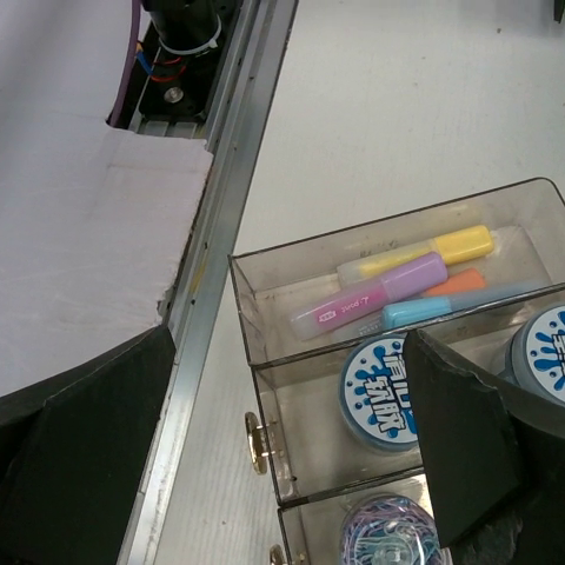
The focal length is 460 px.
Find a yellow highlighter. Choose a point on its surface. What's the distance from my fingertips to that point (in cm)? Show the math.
Where the fingertips would meet: pixel (286, 340), depth ~ 14.9 cm
Yellow highlighter: pixel (466, 244), depth ~ 34.2 cm
Ahead = object depth - fingertip depth = 34.2 - 14.9 = 19.3 cm
Right of the fingertips ~ 12.6 cm
Down from the fingertips ~ -5.0 cm
Total distance = sqrt(ahead**2 + right**2 + down**2) = sqrt(19.3**2 + 12.6**2 + (-5.0)**2) = 23.6 cm
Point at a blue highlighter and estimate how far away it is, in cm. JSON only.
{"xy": [398, 314], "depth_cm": 30.8}
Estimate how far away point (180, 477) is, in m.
0.325
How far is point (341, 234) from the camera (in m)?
0.320
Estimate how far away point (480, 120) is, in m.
0.407
